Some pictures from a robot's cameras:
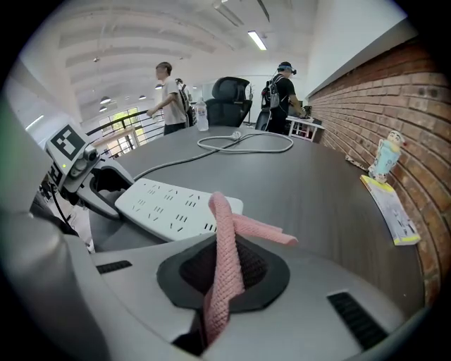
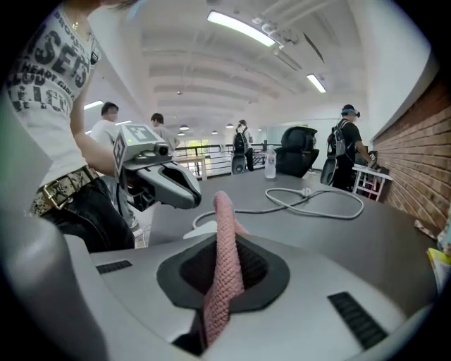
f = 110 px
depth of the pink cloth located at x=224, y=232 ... 8.8cm.
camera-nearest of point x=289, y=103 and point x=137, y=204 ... Point x=137, y=204.
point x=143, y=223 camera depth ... 26.5cm.
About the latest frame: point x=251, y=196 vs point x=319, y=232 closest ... Point x=319, y=232.
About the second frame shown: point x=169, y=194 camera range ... 13.5cm.
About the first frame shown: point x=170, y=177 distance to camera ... 24.9cm.
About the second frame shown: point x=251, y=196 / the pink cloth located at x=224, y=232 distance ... 35.8cm.
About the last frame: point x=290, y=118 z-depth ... 436.5cm.
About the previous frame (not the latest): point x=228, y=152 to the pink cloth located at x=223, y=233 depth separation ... 26.7cm.
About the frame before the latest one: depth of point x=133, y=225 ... 14.3cm.
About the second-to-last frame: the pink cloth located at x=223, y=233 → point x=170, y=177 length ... 21.9cm.
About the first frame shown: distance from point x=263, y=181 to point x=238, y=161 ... 10.5cm.
